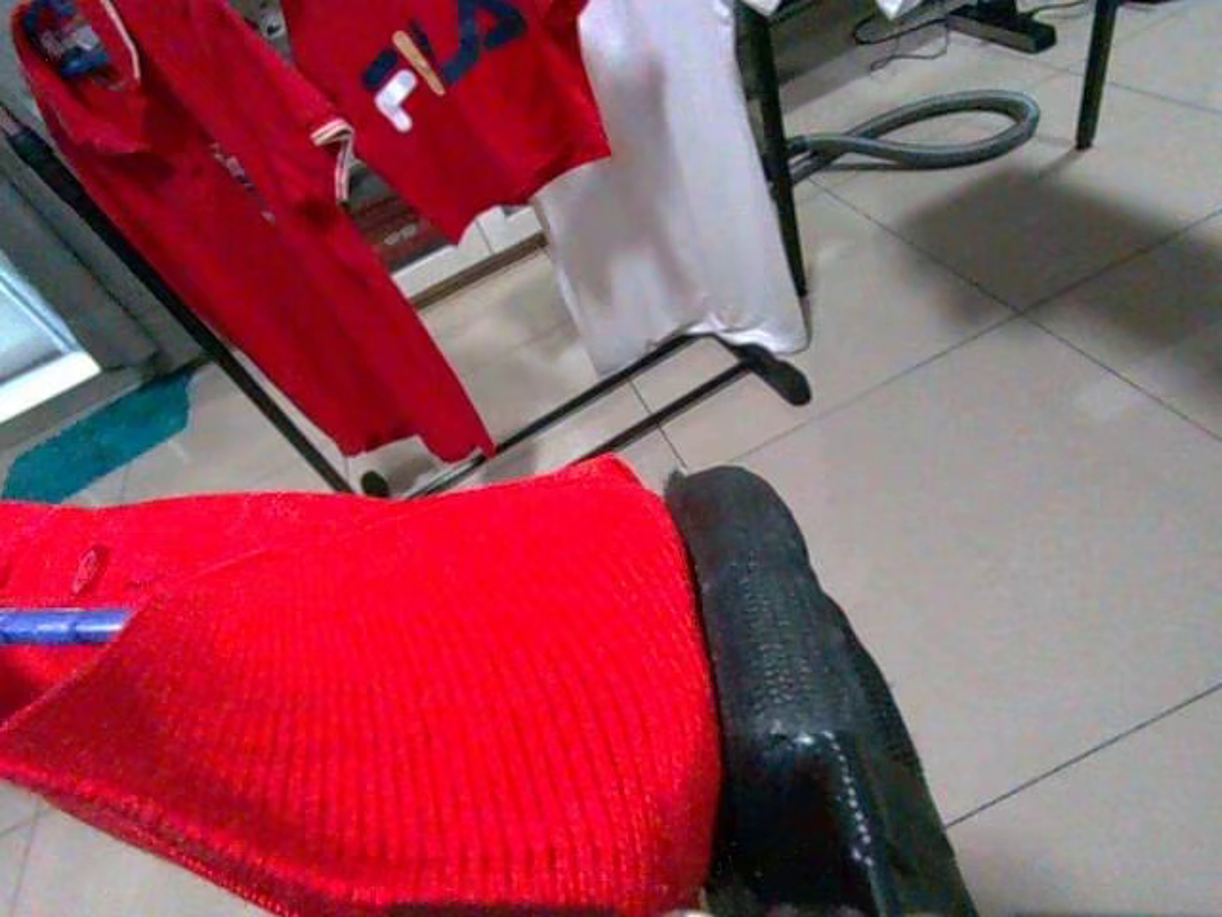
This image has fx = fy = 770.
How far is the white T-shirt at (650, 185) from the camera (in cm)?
100.6
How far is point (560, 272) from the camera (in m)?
1.096
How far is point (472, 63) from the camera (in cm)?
80.6
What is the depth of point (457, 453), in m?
1.001
